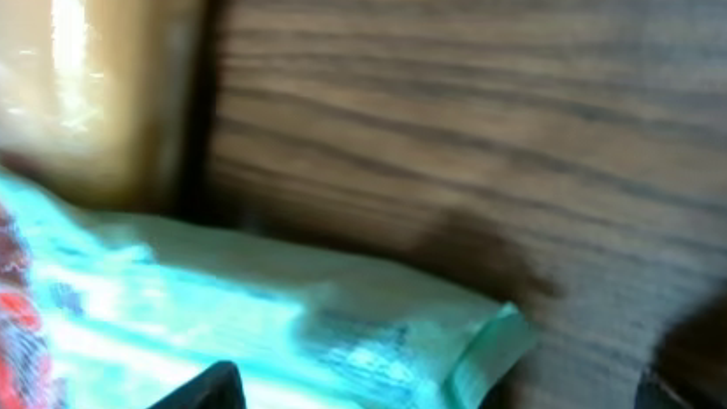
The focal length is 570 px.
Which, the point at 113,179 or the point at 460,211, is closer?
the point at 460,211

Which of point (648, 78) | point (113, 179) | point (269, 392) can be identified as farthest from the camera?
point (113, 179)

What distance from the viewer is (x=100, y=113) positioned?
131 mm

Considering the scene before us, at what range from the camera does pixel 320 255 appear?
0.127 m

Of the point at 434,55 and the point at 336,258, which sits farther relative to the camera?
the point at 336,258

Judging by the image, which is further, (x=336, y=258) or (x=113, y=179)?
(x=113, y=179)

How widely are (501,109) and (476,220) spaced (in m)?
0.023

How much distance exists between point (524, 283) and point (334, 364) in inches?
1.54

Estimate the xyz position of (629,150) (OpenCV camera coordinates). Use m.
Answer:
(0.041, -0.008, 0.083)

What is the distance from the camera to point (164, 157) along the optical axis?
0.149 m

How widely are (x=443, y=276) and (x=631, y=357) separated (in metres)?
0.040

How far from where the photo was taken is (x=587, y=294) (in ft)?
0.321

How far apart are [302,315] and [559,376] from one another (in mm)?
52

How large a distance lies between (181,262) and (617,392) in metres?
0.092

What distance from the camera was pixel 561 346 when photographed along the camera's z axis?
0.349 feet

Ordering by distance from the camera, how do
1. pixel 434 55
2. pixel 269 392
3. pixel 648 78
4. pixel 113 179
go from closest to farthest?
pixel 648 78, pixel 434 55, pixel 269 392, pixel 113 179

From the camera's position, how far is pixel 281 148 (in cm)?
13.9

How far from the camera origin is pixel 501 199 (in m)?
0.102

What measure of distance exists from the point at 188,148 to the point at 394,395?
0.312 ft

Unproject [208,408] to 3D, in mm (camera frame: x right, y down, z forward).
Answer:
(-22, 29, 86)

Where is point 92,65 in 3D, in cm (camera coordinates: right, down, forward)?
(-5.4, -2.8, 12.2)

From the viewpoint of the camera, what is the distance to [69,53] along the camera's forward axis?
12.0 centimetres

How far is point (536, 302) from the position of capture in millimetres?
106
